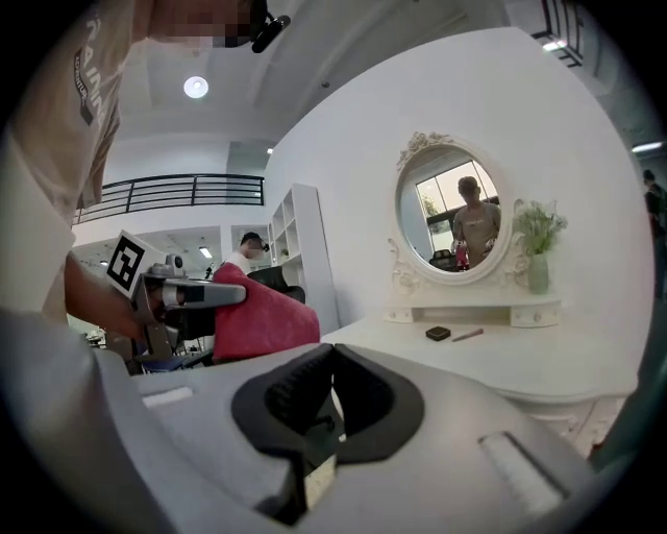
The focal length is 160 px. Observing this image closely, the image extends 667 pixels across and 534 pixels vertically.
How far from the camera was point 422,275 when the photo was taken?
0.716m

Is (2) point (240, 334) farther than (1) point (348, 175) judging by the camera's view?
No

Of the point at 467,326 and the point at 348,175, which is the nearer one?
the point at 467,326

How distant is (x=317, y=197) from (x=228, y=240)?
2285 millimetres

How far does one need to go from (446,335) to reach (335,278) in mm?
1005

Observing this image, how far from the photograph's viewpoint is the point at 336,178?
121.4 cm

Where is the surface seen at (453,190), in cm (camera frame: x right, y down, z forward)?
(55.4, -34.0, 58.9)

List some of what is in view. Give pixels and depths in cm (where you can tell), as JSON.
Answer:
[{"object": "cloth", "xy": [260, 315], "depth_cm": 19.6}, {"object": "oval mirror", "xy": [460, 213]}]

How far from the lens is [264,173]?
10.236 ft

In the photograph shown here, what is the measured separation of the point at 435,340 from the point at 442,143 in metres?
0.844

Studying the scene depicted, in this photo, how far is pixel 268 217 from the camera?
299.5 cm

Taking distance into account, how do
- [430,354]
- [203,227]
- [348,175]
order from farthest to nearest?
[203,227] > [348,175] > [430,354]

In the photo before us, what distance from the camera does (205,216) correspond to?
2479 mm

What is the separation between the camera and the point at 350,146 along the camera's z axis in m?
1.028

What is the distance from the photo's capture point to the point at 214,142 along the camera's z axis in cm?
286.6

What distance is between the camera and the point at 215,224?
258.0cm

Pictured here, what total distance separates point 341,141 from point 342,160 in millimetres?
181

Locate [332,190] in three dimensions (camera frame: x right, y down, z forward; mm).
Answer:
(-18, -622, 1266)
